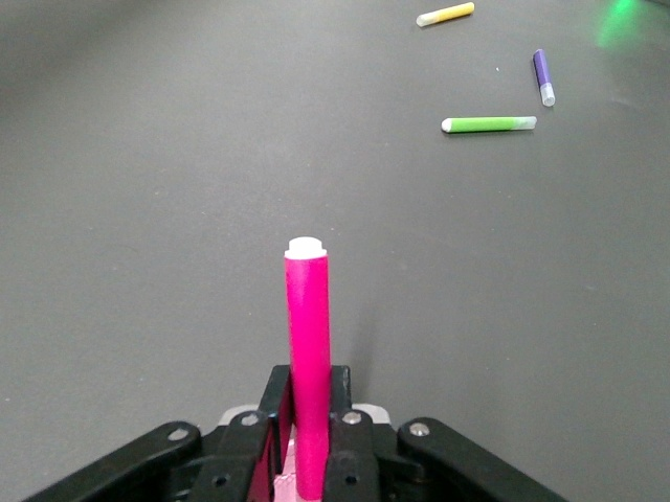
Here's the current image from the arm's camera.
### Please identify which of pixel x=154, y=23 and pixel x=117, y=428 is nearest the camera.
pixel x=117, y=428

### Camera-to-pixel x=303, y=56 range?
513 millimeters

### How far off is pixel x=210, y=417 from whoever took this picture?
265 millimeters

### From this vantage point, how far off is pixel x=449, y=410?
296 millimeters

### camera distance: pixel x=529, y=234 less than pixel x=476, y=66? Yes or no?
yes

